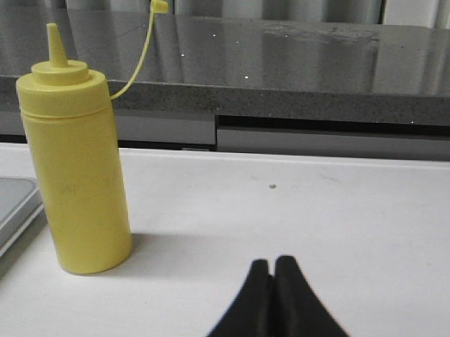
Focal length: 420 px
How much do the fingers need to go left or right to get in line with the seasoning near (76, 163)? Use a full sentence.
Centering the tool tip on the seasoning near (76, 163) calls for a sideways translation of 147 millimetres left.
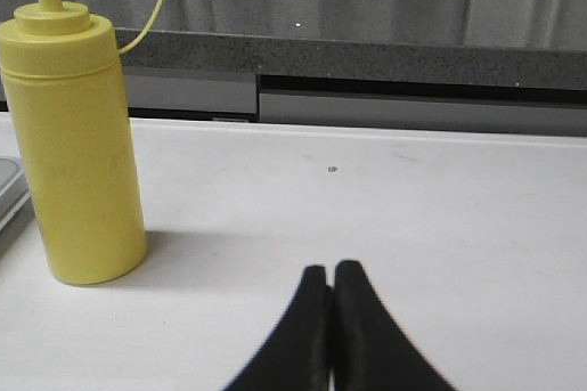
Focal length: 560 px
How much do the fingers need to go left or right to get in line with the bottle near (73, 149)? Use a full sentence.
Centering the tool tip on the bottle near (73, 149) calls for a sideways translation of 148 millimetres left.
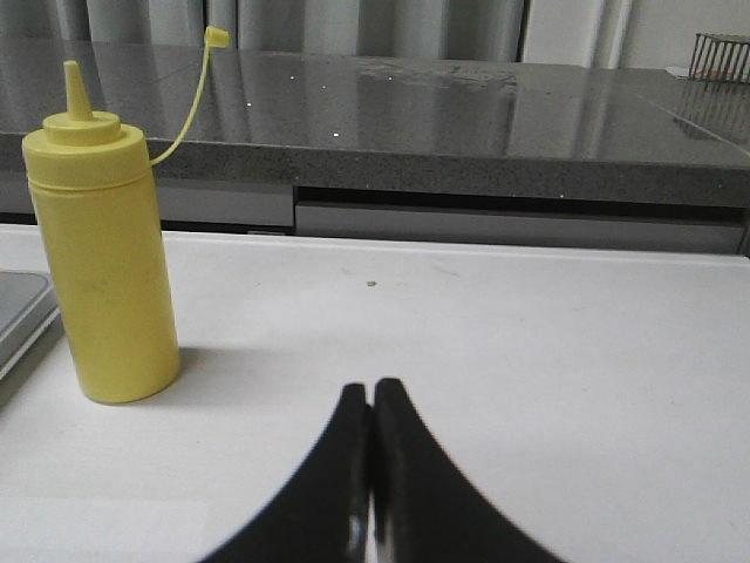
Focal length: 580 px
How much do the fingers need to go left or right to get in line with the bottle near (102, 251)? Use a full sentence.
Centering the tool tip on the bottle near (102, 251) calls for a sideways translation of 148 millimetres left.
